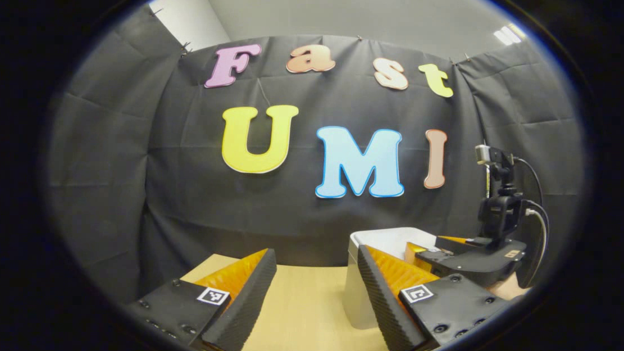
I'd like to know the distance between point (411,92) and point (354,156). Measure in centimeters.
59.1 centimetres
What's the z-distance of point (208,217) from the camera, in centimeters?
79.5 centimetres
depth of point (175,228)
Measure in centimeters.
79.7 centimetres
How far does the camera sit from point (195,114), in centimeters?
83.1 centimetres
